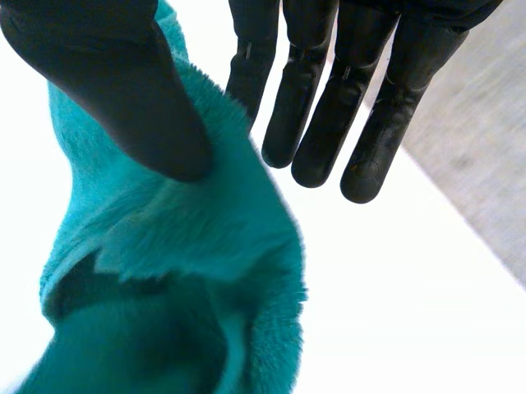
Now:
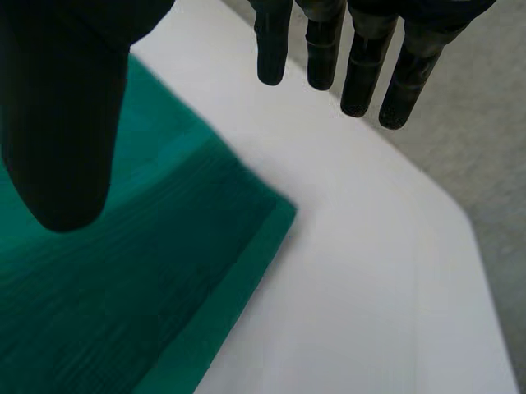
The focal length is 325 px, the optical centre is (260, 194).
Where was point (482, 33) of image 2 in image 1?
out of view
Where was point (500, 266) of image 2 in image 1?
out of view
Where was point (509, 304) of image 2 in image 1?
out of view
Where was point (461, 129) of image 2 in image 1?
out of view
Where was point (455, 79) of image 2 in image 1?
out of view
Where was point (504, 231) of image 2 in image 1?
out of view
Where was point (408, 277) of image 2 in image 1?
out of view
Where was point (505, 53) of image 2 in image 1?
out of view
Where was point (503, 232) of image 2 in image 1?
out of view
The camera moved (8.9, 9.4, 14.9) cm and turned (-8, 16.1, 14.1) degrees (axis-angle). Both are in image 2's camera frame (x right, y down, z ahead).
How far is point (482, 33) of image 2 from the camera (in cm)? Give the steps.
Match in image 1: out of view, so can't triangulate
Depth by eye ≈ 46.2 cm
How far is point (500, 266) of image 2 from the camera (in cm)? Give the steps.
Match in image 1: out of view, so can't triangulate
Depth by eye ≈ 61.0 cm
